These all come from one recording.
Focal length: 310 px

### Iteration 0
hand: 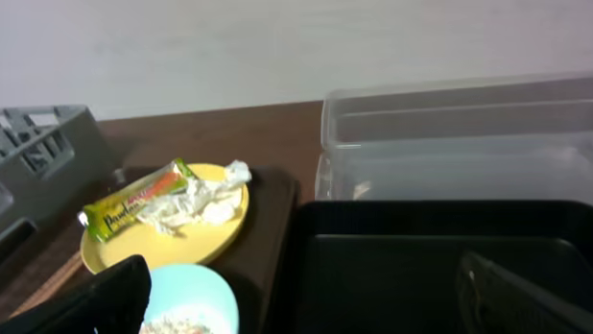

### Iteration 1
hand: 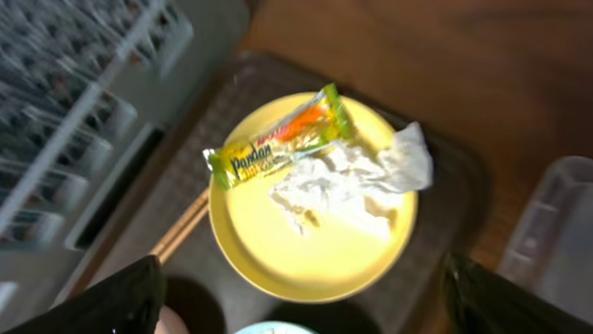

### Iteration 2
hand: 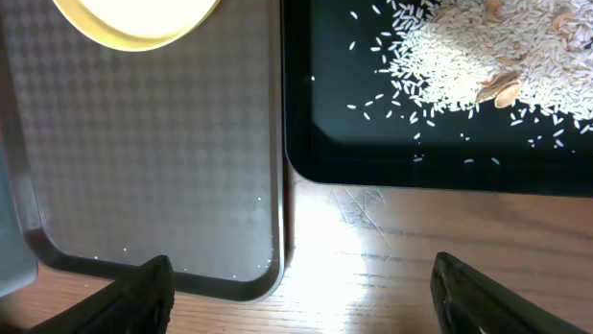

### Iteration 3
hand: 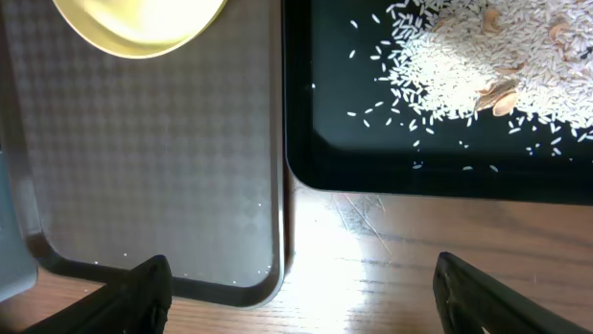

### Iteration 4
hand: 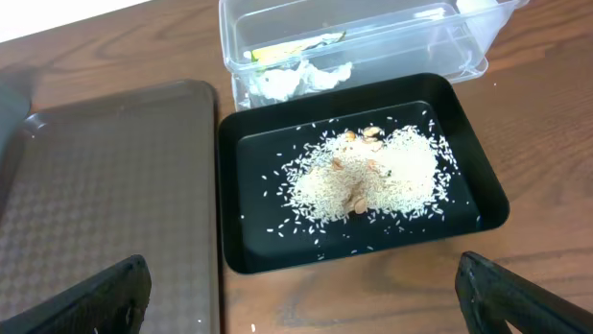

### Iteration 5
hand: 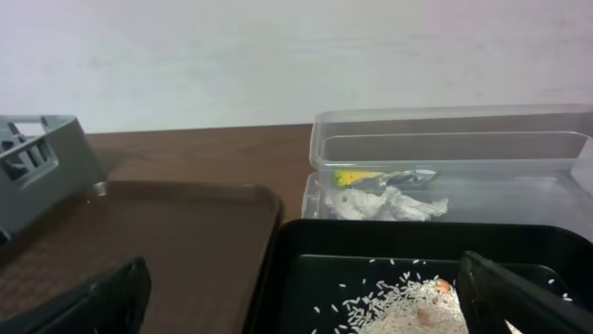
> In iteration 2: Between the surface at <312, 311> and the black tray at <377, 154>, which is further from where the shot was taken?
The surface at <312, 311>.
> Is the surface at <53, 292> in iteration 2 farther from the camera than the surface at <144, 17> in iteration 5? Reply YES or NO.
NO.
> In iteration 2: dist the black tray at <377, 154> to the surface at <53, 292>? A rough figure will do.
16 inches.
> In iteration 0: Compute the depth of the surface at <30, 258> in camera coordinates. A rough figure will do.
14 inches.
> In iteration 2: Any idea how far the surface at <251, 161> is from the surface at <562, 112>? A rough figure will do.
9 inches.
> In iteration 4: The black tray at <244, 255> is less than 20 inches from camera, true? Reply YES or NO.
YES.
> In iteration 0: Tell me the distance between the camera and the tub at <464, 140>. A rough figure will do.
16 inches.
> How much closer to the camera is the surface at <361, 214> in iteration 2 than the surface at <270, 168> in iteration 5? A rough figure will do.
9 inches.
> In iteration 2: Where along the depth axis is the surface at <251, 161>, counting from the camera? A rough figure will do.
10 inches.
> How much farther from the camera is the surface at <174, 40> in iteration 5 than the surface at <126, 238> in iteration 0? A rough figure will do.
8 inches.
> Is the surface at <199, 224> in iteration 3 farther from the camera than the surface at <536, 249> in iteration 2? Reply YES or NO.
YES.
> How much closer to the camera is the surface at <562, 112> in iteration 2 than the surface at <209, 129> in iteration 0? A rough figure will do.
14 inches.
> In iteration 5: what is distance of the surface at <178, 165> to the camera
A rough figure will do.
20 inches.
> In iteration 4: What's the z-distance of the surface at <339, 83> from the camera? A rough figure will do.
15 inches.
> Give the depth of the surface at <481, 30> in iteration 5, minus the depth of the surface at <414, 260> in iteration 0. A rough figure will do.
9 inches.
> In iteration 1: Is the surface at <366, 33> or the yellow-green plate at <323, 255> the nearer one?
The yellow-green plate at <323, 255>.
